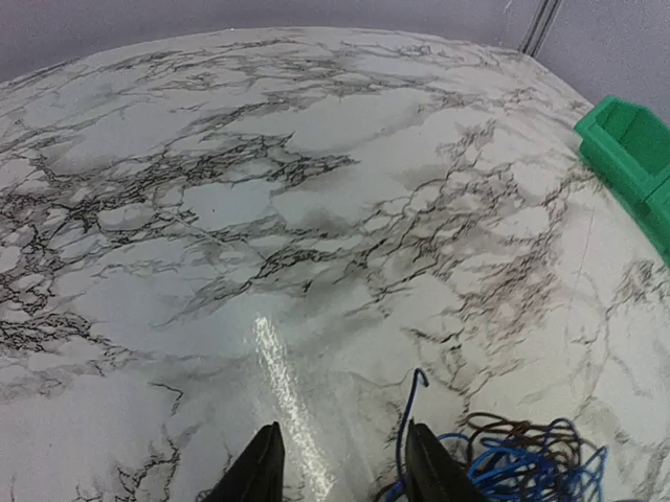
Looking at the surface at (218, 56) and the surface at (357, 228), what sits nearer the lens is the surface at (357, 228).
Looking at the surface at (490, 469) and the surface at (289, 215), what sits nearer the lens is the surface at (490, 469).
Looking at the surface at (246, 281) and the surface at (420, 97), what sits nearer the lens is the surface at (246, 281).
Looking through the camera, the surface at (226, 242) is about 19.2 cm away.
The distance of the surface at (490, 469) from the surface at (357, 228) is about 15.0 cm.
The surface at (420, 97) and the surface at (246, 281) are 27.3 cm apart.
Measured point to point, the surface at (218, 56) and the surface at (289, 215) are 25.8 cm apart.
